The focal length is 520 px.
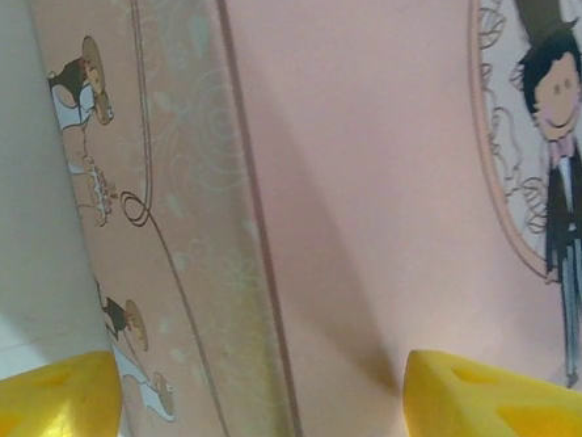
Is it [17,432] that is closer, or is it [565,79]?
[17,432]

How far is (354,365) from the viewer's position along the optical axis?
0.094 metres

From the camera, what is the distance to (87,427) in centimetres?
7.9

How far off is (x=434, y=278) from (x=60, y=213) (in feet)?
0.315

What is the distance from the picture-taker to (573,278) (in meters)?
0.148

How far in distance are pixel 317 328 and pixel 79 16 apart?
77 millimetres

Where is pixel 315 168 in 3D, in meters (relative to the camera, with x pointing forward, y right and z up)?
(0.083, 0.004, 0.008)

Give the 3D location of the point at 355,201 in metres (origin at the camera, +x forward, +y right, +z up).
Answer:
(0.090, 0.011, 0.003)

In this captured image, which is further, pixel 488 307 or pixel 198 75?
pixel 488 307

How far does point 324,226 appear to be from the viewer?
8.5cm

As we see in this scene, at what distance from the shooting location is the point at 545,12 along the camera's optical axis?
0.407 feet

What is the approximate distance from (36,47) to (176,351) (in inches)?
3.37

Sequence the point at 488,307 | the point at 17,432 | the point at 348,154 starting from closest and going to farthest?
the point at 17,432 → the point at 348,154 → the point at 488,307

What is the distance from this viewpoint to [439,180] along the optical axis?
4.11 inches

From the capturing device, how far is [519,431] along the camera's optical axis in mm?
76

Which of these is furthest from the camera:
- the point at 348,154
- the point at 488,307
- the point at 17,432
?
the point at 488,307

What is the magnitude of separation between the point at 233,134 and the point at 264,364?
37 mm

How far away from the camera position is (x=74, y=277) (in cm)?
13.9

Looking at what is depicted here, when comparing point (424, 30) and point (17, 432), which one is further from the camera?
point (424, 30)

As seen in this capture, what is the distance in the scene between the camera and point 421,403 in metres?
0.089

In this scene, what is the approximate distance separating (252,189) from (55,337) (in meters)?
0.093

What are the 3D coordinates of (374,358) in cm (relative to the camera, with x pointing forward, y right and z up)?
(9.7, 1.5, -2.5)

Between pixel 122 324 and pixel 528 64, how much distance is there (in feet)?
0.384
